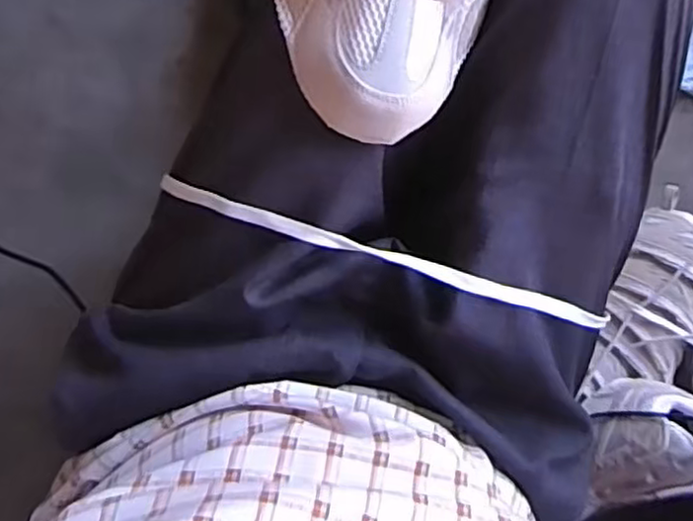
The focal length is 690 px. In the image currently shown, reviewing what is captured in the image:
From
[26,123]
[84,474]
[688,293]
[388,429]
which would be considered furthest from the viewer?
[26,123]

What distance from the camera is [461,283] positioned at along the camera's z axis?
1.227 ft

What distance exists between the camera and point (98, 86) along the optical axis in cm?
83.6

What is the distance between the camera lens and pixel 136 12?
814 mm

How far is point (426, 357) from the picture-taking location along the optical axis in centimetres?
40.9

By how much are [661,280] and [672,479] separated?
211mm

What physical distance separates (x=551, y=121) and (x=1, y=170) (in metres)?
0.70

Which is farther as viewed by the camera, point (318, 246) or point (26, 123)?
point (26, 123)

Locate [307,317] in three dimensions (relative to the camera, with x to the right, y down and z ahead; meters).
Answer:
(-0.022, 0.033, 0.419)

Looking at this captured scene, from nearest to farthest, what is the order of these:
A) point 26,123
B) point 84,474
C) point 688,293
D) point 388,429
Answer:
point 388,429
point 84,474
point 688,293
point 26,123

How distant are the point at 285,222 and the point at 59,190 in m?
0.58

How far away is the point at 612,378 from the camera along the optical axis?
0.77m

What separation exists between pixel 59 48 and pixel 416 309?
2.049 ft

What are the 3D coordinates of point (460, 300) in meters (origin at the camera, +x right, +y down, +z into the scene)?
(0.063, 0.021, 0.374)

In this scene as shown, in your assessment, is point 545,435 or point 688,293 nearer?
point 545,435

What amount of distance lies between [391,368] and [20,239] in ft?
2.09

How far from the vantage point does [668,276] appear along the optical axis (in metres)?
0.76

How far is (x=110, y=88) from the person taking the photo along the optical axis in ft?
2.75

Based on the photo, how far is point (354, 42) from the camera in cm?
32.8

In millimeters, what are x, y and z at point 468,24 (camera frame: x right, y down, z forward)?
(66, -127, 362)

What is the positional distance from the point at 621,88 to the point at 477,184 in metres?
0.09

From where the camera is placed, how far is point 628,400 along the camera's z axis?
0.71 metres
